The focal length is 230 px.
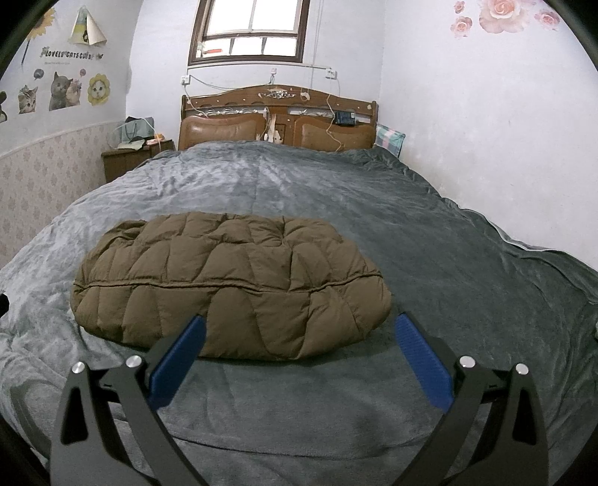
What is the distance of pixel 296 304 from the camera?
10.61 inches

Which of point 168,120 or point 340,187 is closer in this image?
point 340,187

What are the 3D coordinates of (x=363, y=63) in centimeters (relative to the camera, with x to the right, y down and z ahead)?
(61.6, -175.5, 165.4)

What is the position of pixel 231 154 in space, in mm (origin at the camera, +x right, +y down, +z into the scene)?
(-455, -596, 1394)

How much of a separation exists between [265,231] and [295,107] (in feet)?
6.163

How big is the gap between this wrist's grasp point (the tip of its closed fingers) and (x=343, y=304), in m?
0.159

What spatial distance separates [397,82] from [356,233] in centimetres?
169.9

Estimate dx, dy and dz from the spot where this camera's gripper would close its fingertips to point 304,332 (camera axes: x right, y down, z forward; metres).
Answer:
(0.004, 0.067, 0.130)

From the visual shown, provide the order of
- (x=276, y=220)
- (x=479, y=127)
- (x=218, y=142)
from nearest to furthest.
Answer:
(x=276, y=220)
(x=479, y=127)
(x=218, y=142)

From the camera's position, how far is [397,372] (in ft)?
0.823

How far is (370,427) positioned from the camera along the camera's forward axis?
18.4cm

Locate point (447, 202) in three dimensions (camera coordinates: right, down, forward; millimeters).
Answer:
(716, -208, 945)

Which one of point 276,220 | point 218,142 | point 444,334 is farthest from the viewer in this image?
point 218,142

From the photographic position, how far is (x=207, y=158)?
1330 mm

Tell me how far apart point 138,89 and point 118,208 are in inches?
80.78

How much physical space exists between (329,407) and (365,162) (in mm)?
1605

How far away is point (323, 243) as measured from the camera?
0.362m

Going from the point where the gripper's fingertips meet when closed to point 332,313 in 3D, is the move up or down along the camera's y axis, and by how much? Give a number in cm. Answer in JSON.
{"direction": "down", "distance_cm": 4.6}

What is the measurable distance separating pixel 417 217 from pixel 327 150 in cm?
130.9

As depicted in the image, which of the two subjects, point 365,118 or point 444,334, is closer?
point 444,334

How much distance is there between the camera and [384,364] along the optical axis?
264 millimetres

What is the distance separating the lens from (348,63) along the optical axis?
165.9cm

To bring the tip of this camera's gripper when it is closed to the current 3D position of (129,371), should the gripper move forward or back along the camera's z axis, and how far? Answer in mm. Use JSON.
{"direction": "back", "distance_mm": 73}

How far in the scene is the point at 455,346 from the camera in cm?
29.1

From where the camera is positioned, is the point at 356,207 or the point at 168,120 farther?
the point at 168,120

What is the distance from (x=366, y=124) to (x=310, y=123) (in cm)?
53.1

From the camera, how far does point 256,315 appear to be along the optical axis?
0.255 metres
